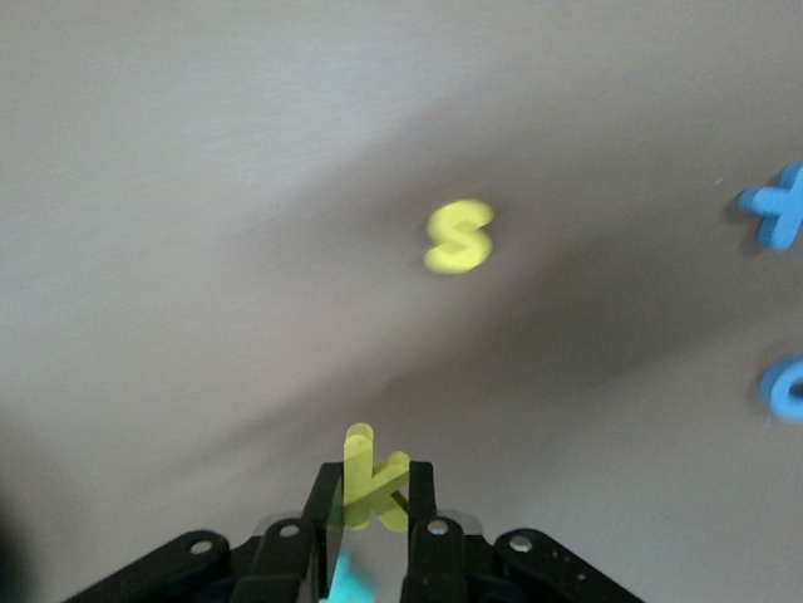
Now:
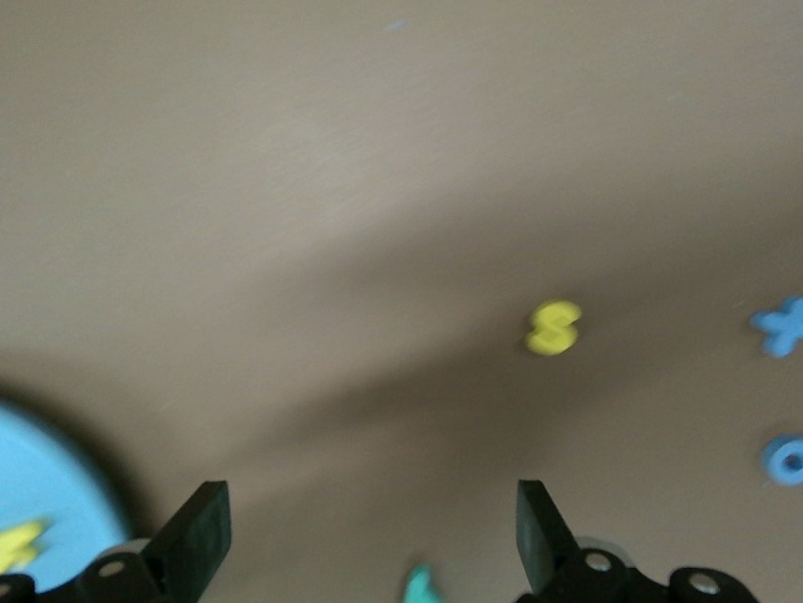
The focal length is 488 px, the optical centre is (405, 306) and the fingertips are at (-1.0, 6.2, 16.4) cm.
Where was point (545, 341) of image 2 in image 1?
[448, 255]
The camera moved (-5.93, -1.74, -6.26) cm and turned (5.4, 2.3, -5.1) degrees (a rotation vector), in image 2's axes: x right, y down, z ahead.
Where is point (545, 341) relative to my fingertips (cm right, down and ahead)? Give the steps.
Same point in image 1: (448, 255)
Lens distortion: small
With the camera's turn undone = (448, 255) rotated by (-5.4, -2.3, 5.1) degrees = (430, 304)
Parallax in x = 430 - 545 = -115 px
Pixels from centre = 430 - 405 = 25 px
Depth = (focal length × move right - pixels from centre × move ahead) / parallax = (488 × (-5.93) - 25 × (-6.26)) / (-115) = (-2893.84 - (-156.5)) / (-115) = -2737.34 / (-115) = 23.8 cm
Right of the camera = (x - centre x) × depth / focal length = (545 - 405) × 23.8 / 488 = 6.8 cm
Down from the camera = (y - centre y) × depth / focal length = (341 - 306) × 23.8 / 488 = 1.7 cm
From the fingertips = (right, down, depth) - fingertips = (6.8, 1.7, 23.8) - (-1.0, 6.2, 16.4) = (7.8, -4.5, 7.4) cm
Between the fingers? no
